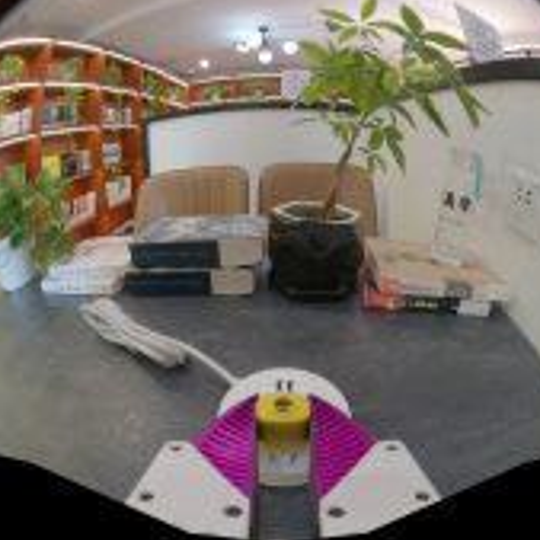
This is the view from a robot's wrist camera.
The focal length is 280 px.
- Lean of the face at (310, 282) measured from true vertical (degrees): 7
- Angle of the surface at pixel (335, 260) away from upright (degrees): 2
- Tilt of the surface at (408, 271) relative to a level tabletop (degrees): 1
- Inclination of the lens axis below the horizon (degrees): 26
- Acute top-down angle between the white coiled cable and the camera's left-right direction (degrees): 26
